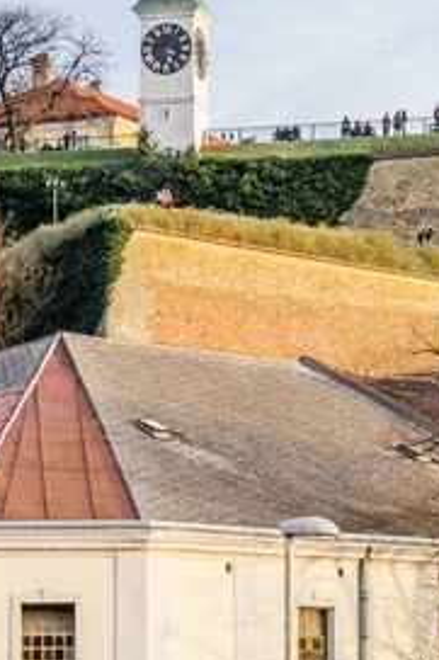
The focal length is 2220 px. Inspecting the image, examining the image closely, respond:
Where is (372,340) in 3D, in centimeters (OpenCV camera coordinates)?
(474, 34, 6900)

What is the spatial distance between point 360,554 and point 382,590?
873 millimetres

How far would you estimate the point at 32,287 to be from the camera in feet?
227

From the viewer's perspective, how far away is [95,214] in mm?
67522

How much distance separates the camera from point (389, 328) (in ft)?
228

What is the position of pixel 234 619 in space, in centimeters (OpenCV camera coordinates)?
(23, 467, 3571)

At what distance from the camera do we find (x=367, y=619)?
1480 inches

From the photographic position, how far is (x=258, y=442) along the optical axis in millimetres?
40791

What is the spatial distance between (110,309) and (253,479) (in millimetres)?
26708

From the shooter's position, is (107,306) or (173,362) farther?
(107,306)

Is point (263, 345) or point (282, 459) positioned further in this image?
point (263, 345)

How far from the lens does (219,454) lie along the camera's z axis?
128 feet

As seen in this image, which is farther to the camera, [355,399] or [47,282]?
[47,282]

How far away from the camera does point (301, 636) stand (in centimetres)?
3690

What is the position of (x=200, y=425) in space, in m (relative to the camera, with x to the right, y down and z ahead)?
(-0.35, 1.73, 40.28)

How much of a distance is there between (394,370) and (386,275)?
351cm

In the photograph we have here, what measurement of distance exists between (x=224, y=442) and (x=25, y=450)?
441 centimetres

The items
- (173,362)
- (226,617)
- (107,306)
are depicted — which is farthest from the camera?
(107,306)

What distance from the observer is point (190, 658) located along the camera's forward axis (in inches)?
1380

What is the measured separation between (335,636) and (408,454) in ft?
24.8

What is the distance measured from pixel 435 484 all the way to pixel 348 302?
2650cm

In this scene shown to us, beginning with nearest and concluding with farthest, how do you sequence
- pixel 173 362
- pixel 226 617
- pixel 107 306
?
pixel 226 617
pixel 173 362
pixel 107 306

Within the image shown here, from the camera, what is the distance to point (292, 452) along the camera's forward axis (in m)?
41.1
